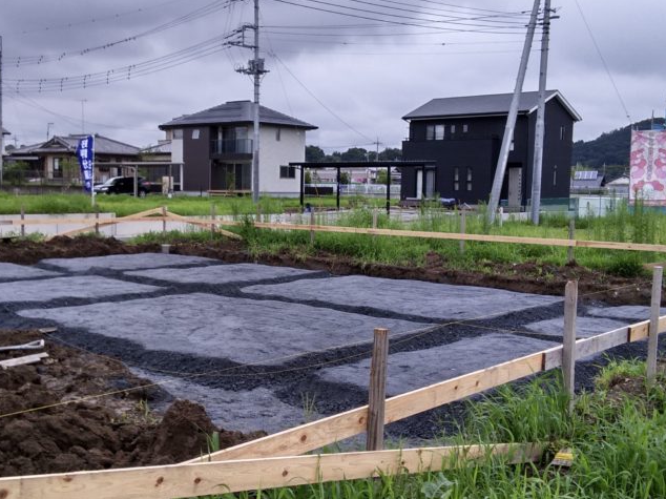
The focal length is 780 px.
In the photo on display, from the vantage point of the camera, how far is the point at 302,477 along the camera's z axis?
126 inches

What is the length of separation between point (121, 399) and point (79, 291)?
6.11 m

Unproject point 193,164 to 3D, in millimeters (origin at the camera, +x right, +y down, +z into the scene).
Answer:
(-10561, -6441, 58935)

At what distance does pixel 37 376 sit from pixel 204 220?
12.9m

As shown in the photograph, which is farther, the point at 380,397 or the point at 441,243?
the point at 441,243

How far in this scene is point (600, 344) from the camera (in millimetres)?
5393

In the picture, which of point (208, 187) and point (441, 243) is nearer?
point (441, 243)

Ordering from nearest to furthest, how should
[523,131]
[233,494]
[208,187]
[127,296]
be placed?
[233,494]
[127,296]
[523,131]
[208,187]

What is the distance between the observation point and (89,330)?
8.45 meters

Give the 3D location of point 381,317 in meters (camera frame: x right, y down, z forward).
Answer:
(0.60, 0.85, 9.75)

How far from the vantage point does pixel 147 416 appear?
532 cm

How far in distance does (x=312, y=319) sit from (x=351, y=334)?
988 mm

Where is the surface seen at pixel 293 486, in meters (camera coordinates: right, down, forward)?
(-0.17, 1.03, 3.37)

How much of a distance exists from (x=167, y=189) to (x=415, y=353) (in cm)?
4485

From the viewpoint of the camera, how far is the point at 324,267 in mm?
15197

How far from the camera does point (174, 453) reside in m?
4.11

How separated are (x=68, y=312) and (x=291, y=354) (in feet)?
11.6

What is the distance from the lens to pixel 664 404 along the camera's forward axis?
17.7 feet

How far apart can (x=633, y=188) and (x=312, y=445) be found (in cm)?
2197

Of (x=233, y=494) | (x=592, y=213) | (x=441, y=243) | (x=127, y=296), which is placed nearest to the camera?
(x=233, y=494)

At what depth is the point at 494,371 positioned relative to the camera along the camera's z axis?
440 centimetres

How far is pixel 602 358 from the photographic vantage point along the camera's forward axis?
25.1 feet

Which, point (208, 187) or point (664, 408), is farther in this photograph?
point (208, 187)
